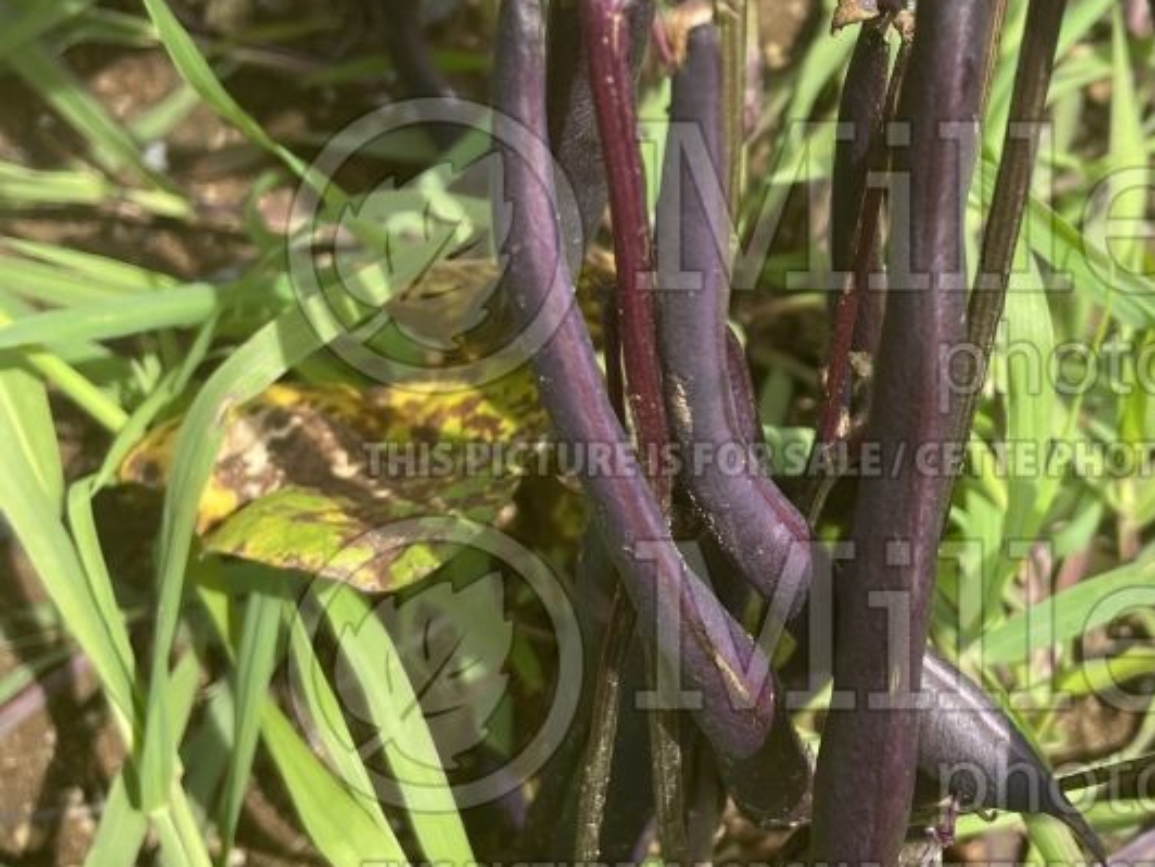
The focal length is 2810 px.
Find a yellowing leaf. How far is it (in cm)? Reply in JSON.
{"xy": [359, 474], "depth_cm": 42.8}
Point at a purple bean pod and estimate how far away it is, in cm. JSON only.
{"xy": [902, 457], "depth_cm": 29.1}
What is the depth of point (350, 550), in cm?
40.0
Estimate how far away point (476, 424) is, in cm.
42.5
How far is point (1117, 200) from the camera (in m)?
0.509
